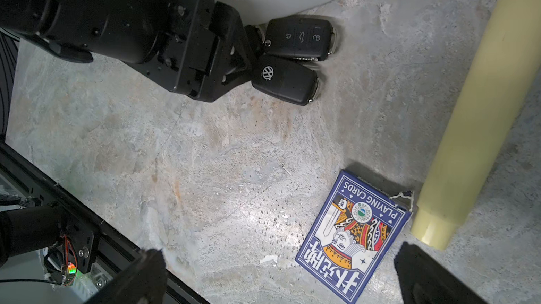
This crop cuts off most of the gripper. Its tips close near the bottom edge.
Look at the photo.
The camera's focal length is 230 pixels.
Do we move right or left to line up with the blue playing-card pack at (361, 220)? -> Right
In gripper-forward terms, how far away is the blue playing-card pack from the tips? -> 8.7 cm
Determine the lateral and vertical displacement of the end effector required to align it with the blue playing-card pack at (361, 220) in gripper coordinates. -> 6.5 cm to the right and 3.8 cm down
